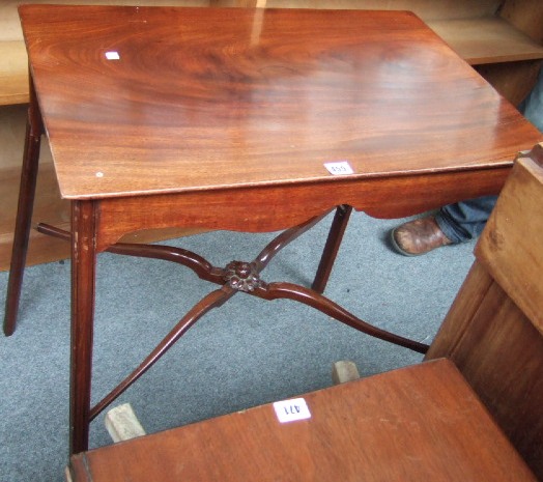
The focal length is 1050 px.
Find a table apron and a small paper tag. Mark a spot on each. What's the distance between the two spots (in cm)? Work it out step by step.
Table apron: at (289, 201), depth: about 175.6 cm
Small paper tag: at (291, 409), depth: about 166.0 cm
Offset across the image: about 33.2 cm
Depth offset = 175.6 - 166.0 = 9.6 cm
Straight-line distance = sqrt(offset across the image^2 + depth offset^2) = sqrt(33.2^2 + 9.6^2) = 34.6 cm
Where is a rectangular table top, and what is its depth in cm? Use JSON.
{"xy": [256, 96], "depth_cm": 187.5}
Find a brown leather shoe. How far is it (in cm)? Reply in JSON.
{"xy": [418, 236], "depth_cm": 284.9}
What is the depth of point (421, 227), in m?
2.875
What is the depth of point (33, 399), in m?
2.210
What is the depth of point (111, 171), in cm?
163.7
